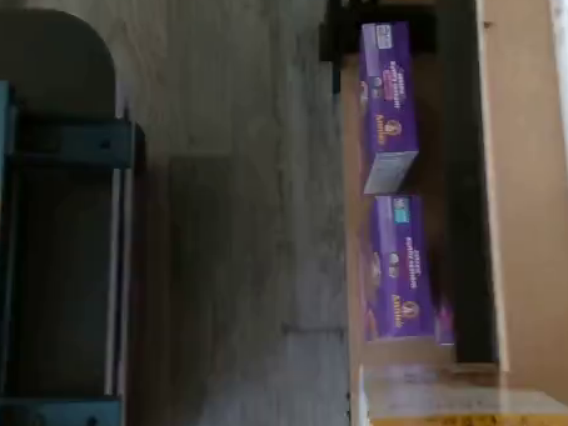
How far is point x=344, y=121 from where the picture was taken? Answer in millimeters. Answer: ~972 mm
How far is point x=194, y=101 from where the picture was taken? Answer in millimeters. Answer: ~1048 mm
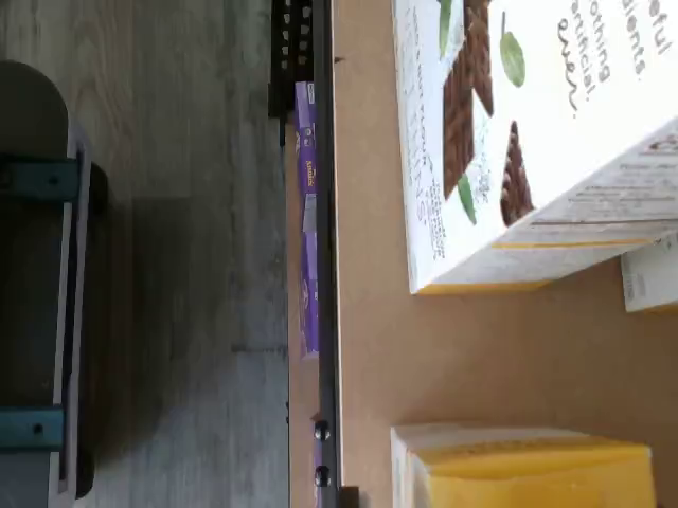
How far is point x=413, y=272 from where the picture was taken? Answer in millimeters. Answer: ~254 mm
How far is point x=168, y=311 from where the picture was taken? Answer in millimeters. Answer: ~956 mm
